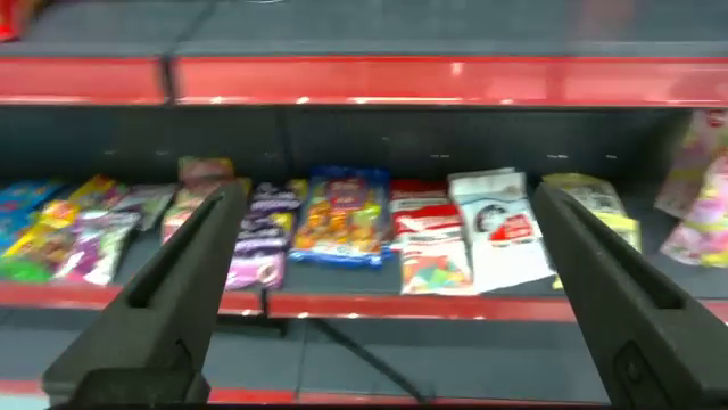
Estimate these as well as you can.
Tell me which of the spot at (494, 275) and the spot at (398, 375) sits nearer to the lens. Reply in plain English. The spot at (494, 275).
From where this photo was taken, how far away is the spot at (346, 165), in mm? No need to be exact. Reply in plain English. It's about 799 millimeters away.
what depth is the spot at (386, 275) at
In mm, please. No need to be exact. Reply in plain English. 649 millimeters from the camera.
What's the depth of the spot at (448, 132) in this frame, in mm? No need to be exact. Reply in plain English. 739 millimeters or so.
